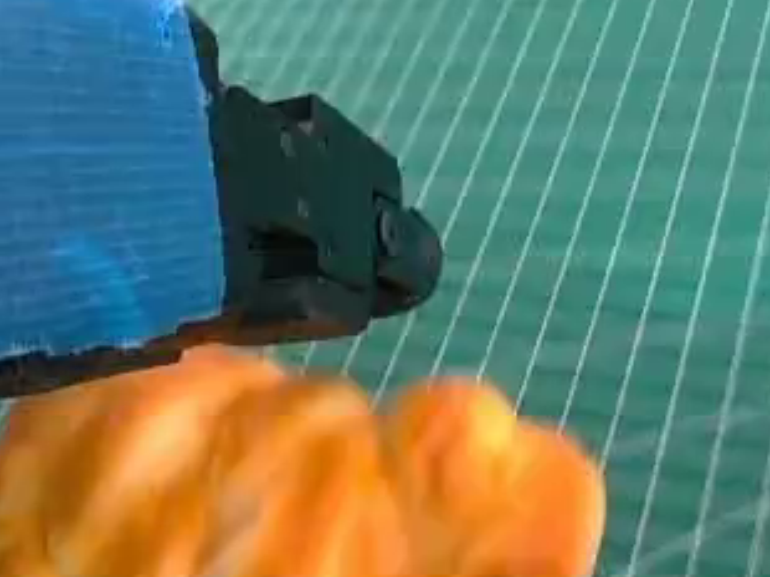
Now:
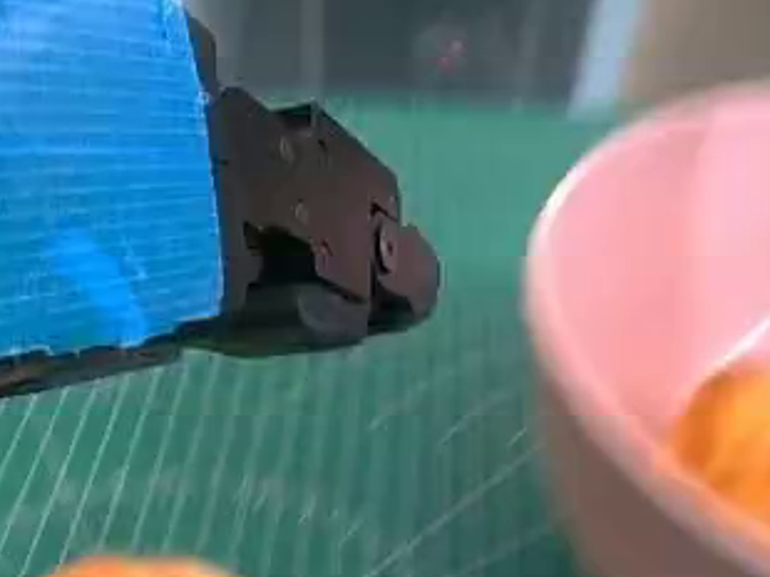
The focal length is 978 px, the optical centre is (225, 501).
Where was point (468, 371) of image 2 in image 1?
[769, 519]
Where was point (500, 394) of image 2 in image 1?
out of view
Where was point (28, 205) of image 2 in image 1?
moved
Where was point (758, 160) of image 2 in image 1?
out of view
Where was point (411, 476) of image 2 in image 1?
out of view
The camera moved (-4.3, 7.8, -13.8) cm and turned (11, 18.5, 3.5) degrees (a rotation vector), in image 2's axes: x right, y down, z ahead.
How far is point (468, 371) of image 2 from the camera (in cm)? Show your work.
In image 1: (769, 519)
Lens distortion: small
Corrected for the turn = (769, 519) rotated by (-11, -18.5, -3.5) degrees = (419, 677)
Parallax in y = 677 - 371 = 306 px
Pixels from centre = 677 - 501 = 176 px
Depth = (focal length * move down - pixels from centre * move ahead) / parallax = (978 * 7.8 - 176 * (-13.8)) / 306 = (7628.4 - (-2428.8)) / 306 = 10057.2 / 306 = 32.9 cm
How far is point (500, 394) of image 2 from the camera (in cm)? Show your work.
In image 1: out of view, so can't triangulate
Depth ~ 32.1 cm
